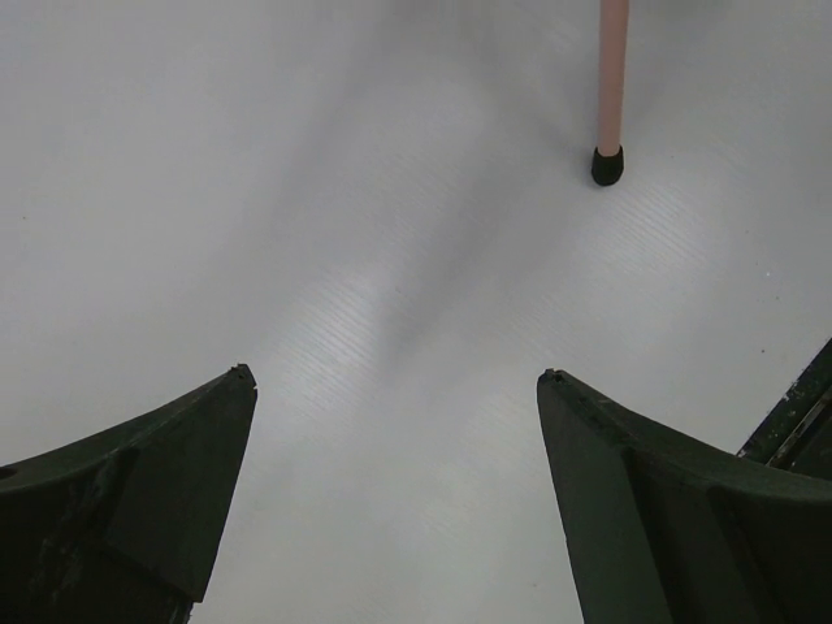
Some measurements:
In the gripper's forward direction, the gap from the tips to the pink stand leg at <607, 161> measures twenty centimetres.
